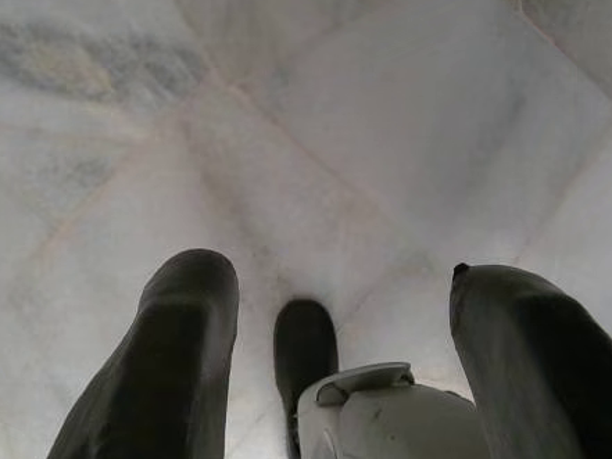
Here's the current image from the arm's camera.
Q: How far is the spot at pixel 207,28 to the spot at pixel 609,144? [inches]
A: 20.1
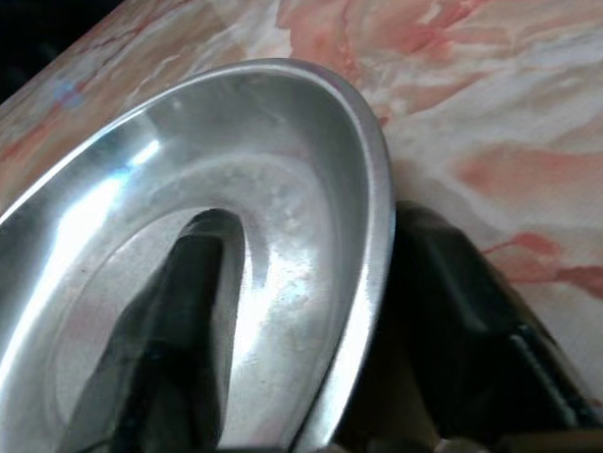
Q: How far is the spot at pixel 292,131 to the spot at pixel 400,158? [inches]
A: 1.6
